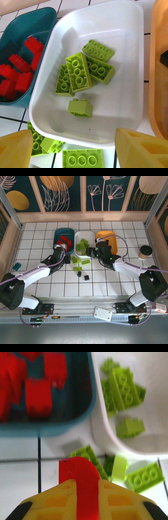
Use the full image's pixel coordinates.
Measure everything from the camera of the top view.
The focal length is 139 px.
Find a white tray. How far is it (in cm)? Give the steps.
Pixel: (122, 91)
Edge pixels: (38, 72), (143, 75)
Apparent size = √((143 − 38)² + (75 − 72)²) = 105 px
Real size ≈ 16.3 cm
Depth = focal length × real size ÷ apparent size = 139 × 16.3 ÷ 105 = 21.6 cm
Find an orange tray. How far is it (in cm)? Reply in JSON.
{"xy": [161, 91], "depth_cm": 20.5}
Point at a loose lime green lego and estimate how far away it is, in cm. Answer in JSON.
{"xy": [82, 160], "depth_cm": 20.7}
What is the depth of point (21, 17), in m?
0.36
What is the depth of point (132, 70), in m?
0.24
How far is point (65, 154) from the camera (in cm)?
22.2
